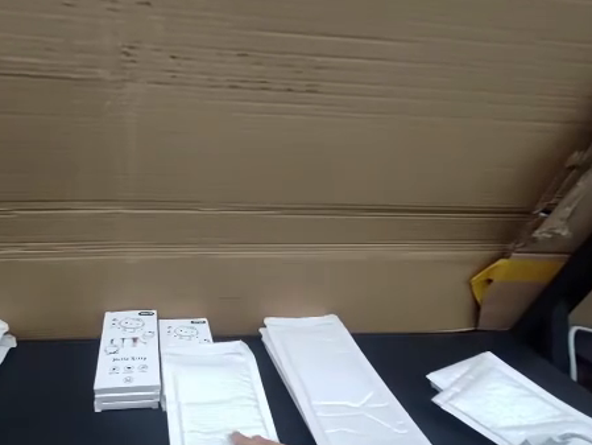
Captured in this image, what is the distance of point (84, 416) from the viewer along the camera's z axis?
33.9cm

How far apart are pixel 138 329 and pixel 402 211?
1.240 ft

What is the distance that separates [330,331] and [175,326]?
205mm

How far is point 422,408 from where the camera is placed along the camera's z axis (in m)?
0.431

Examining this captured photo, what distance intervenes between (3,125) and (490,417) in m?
0.622

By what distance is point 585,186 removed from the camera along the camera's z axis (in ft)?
1.783

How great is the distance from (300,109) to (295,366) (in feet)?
1.183

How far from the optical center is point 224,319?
0.533 m

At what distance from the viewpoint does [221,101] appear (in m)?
0.421

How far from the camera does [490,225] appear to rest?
2.003 feet

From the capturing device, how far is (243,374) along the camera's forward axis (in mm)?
414

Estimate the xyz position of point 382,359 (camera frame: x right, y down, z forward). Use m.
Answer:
(0.114, 0.238, 0.531)

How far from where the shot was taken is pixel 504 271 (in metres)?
0.626

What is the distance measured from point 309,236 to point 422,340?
288 mm

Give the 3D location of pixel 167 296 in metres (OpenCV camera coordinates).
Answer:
(-0.167, 0.125, 0.496)

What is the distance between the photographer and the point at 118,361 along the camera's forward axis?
15.03 inches

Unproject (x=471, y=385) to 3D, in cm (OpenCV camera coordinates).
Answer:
(20.0, 24.9, 47.4)
